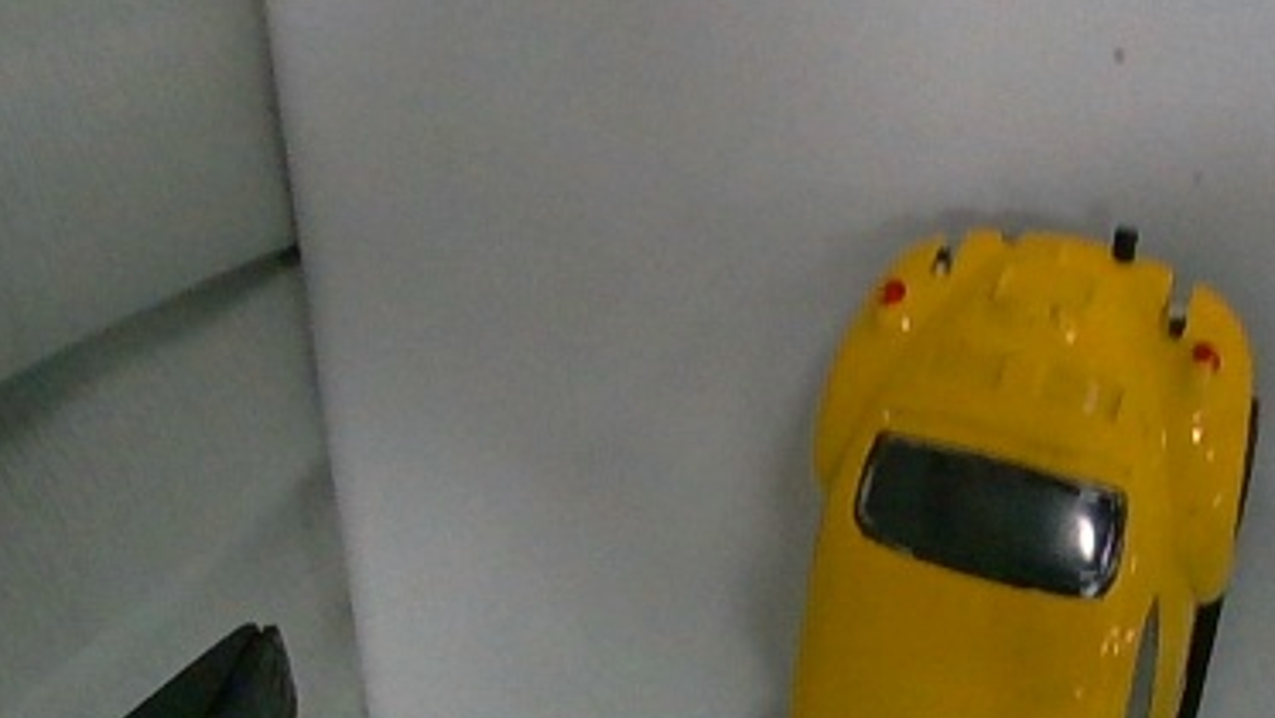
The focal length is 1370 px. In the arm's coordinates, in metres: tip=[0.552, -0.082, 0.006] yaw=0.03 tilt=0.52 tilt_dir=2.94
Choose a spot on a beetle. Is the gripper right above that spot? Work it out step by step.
Beetle: pixel (1006, 654)
Going straight down, the gripper lands at: (985, 424)
Error right in the picture ≈ 0.007 m
Error up in the picture ≈ -0.019 m
Picture right, in the arm's axes = (cos(yaw), sin(yaw)) = (cos(0.03), sin(0.03)) = (1.000, 0.030)
Picture up, in the arm's axes = (-sin(yaw), cos(yaw)) = (-0.030, 1.000)
Move = error right * picture right + error up * picture up = 0.007 * (1.000, 0.030) + (-0.019) * (-0.030, 1.000) = (0.008, -0.019) m
Target = tip + move = (0.552, -0.082) + (0.008, -0.019) = (0.560, -0.101) m
Distance to move = sqrt(0.008^2 + (-0.019)^2) = 0.021 m
Lined up (within 0.02 m)? 0.021 >= 0.02, so no
